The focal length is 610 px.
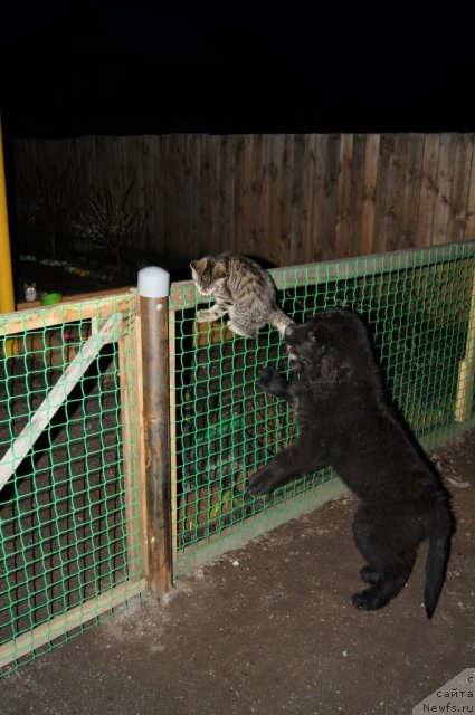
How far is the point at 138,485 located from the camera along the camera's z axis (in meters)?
3.16

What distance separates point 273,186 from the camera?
8.58 meters

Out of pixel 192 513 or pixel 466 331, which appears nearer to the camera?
pixel 192 513

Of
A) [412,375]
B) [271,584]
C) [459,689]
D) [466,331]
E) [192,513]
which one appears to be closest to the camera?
[459,689]

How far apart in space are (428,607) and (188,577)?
1341 mm

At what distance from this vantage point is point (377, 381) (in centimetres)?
343

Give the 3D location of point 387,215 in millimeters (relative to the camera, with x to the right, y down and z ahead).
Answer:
(1824, -1735, 7379)

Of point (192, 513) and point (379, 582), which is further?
point (192, 513)

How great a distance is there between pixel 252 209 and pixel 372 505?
21.1ft

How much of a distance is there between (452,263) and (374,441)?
413cm

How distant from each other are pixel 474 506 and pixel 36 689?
124 inches

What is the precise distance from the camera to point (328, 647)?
10.2ft

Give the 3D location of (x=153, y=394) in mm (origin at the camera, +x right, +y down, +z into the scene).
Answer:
(-413, 184, 2984)

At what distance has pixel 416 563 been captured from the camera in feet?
12.6

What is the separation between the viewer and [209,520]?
12.4ft

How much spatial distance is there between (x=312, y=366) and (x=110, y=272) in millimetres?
7810

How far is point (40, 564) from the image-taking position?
12.0ft

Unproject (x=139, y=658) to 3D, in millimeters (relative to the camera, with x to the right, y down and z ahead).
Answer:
(-482, 1477, 2971)

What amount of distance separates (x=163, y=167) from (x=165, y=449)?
839 centimetres

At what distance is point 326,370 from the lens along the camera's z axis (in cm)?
331

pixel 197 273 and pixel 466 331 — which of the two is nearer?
pixel 197 273

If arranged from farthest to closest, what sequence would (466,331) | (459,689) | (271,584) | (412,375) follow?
(412,375), (466,331), (271,584), (459,689)

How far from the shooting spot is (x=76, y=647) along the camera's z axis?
303cm
